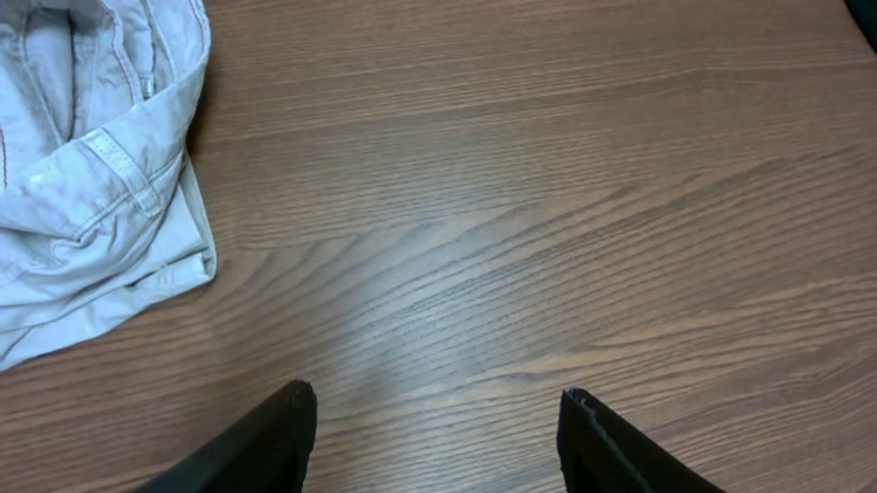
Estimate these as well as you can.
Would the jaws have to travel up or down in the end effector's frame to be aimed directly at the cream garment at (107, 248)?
down
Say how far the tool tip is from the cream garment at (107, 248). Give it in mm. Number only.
235
